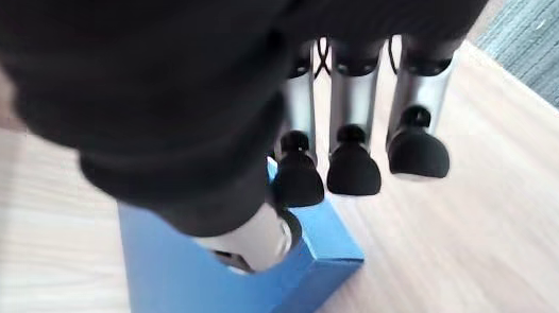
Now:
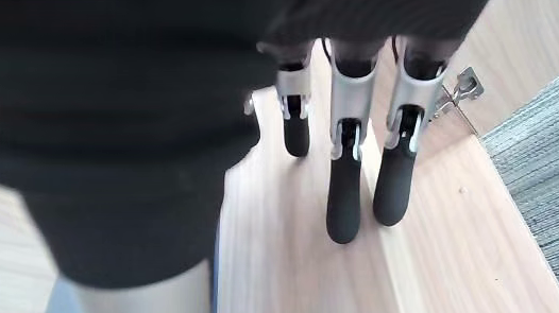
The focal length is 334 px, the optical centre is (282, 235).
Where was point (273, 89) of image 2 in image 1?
hidden
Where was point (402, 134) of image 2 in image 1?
moved
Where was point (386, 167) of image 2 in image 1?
moved
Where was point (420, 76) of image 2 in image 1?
on the gripper
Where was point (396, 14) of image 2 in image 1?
on the gripper
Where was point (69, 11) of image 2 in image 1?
on the gripper
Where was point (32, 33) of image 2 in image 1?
on the gripper
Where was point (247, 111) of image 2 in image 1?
on the gripper
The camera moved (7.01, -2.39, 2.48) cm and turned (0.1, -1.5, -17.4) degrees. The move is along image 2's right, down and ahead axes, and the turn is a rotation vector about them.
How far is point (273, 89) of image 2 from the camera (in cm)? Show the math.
Same point in image 1: hidden, so can't triangulate
Depth ≈ 24.9 cm
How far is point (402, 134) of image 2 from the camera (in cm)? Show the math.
Same point in image 1: it moved, so can't triangulate
Depth ≈ 13.8 cm
